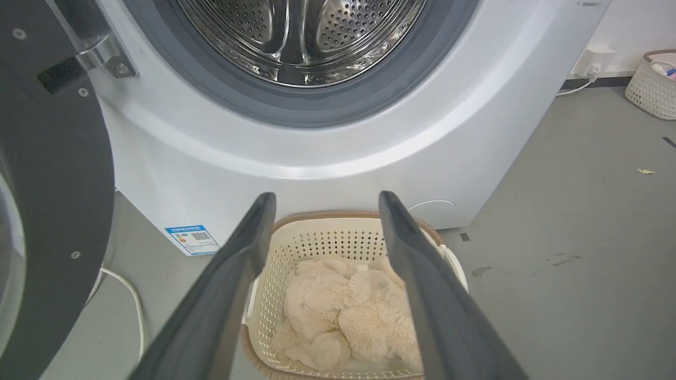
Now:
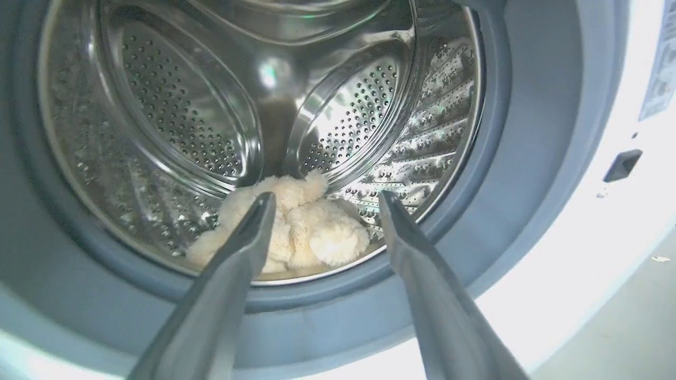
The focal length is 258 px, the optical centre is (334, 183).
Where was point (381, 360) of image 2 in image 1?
[348, 125]
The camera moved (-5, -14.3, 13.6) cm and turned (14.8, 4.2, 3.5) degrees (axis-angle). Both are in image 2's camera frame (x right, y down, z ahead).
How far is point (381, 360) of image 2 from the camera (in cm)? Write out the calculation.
Match in image 1: (348, 125)
Lens distortion: small
Corrected for the turn = (348, 125) rotated by (-14.8, -4.2, -3.5) degrees = (327, 192)
Disparity in y = 192 - 360 = -168 px
Pixels from centre = 192 - 183 = 9 px
Depth = (focal length * move down - pixels from centre * move ahead) / disparity = (258 * (-14.3) - 9 * 13.6) / (-168) = (-3689.4 - 122.4) / (-168) = -3811.8 / (-168) = 22.7 cm
